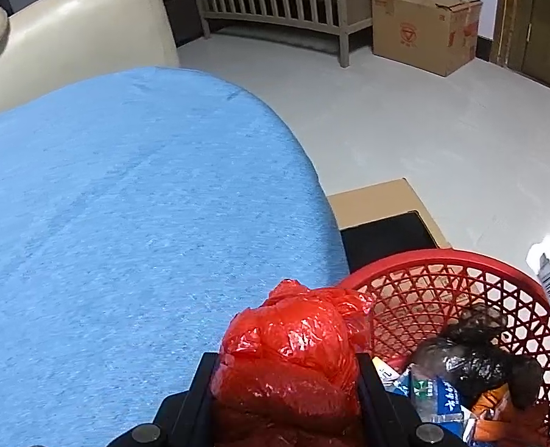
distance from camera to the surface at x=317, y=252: 24 cm
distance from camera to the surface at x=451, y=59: 160 cm
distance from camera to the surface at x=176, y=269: 25 cm
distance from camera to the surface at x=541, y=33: 143 cm
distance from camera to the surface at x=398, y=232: 46 cm
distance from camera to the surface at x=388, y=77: 168 cm
